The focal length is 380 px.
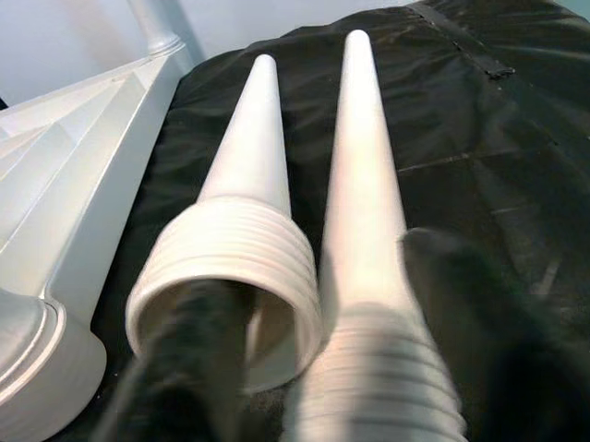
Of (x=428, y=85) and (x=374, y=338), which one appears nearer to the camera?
(x=374, y=338)

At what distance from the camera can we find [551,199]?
0.17m

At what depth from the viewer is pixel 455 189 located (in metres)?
0.19

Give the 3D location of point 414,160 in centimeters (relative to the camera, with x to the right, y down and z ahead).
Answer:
(7.0, -3.6, 21.9)

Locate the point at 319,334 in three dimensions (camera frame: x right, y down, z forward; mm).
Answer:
(7, 31, 102)

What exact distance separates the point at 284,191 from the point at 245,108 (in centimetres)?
8.6

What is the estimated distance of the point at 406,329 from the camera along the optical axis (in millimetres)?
101

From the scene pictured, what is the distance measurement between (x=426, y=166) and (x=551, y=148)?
6.6 centimetres

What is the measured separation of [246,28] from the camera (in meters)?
0.56

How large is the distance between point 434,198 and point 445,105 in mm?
110

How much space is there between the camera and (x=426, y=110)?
0.870 feet

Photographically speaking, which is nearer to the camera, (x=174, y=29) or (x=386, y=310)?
(x=386, y=310)

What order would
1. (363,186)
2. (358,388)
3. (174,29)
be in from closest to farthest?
(358,388) → (363,186) → (174,29)

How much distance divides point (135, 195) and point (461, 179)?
8.32 inches

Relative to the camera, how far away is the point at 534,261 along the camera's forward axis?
0.495ft

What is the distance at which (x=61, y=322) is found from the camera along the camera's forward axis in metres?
0.15

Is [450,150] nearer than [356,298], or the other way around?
[356,298]

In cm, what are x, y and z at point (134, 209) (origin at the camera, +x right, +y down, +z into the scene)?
(-10.9, -0.8, 25.4)

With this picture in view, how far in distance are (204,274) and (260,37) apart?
56.6 cm

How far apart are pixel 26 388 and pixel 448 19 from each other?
18.41 inches

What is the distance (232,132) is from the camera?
0.19 m

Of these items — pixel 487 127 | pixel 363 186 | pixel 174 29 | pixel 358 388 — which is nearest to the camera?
pixel 358 388

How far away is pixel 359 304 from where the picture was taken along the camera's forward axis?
109 mm
